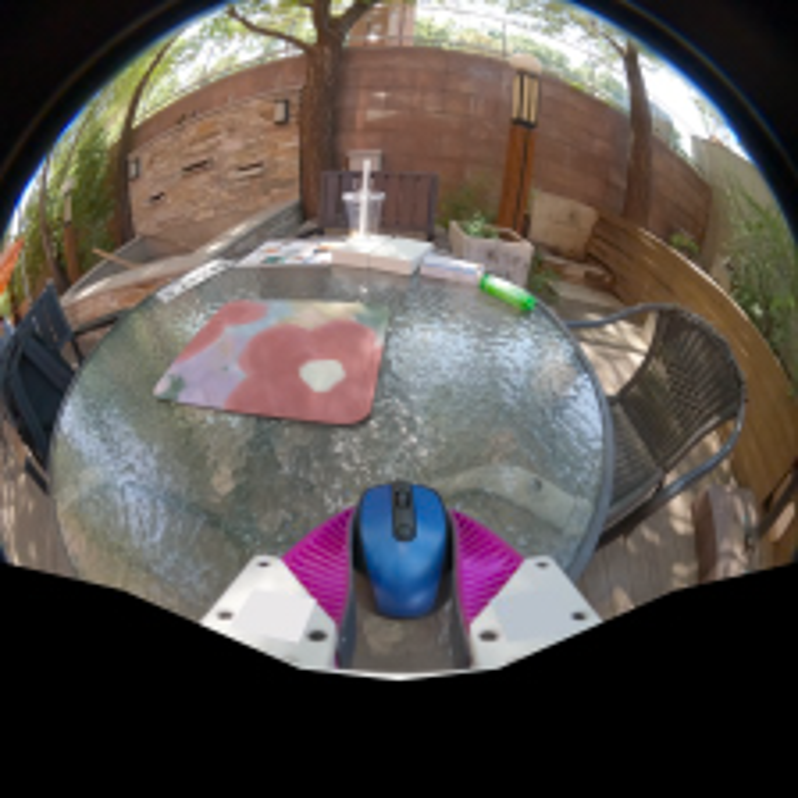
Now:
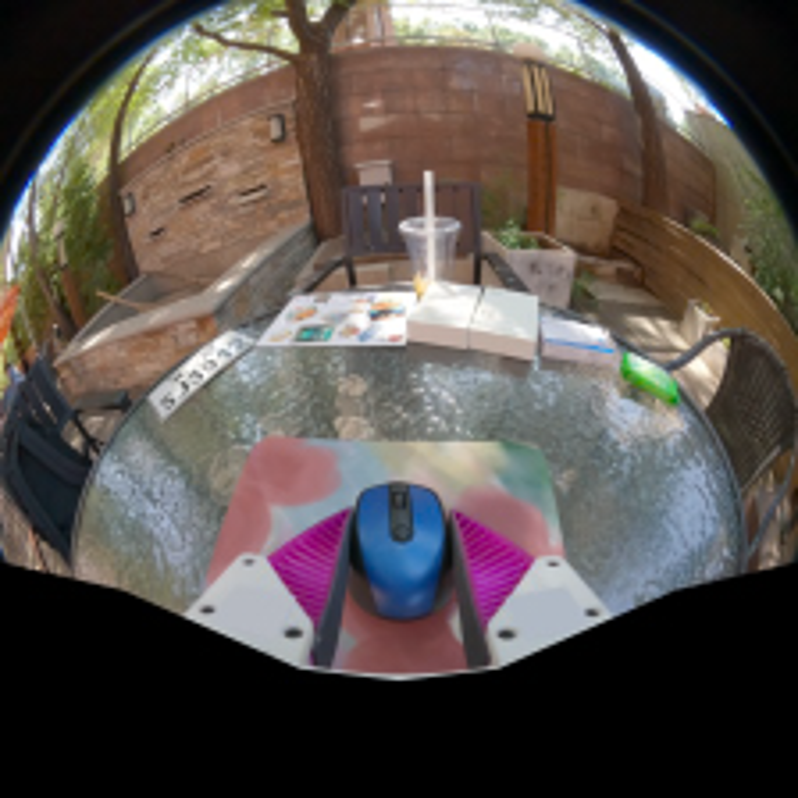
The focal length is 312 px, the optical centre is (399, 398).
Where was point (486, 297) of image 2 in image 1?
[393, 241]
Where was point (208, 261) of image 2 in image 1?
[200, 229]
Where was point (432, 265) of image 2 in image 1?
[363, 224]
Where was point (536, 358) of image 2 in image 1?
[414, 275]
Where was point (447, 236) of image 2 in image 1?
[373, 203]
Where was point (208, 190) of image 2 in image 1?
[209, 162]
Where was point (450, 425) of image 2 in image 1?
[338, 297]
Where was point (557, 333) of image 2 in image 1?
[434, 260]
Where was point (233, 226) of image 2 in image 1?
[228, 198]
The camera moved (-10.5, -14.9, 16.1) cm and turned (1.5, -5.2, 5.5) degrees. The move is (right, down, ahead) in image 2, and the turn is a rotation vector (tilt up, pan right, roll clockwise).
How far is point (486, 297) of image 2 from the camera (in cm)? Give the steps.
In image 1: (393, 241)
Lens distortion: too large to triangulate
Estimated depth ~ 38.3 cm
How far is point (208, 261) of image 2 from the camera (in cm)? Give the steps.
In image 1: (200, 229)
Lens distortion: too large to triangulate
Estimated depth ~ 276.0 cm
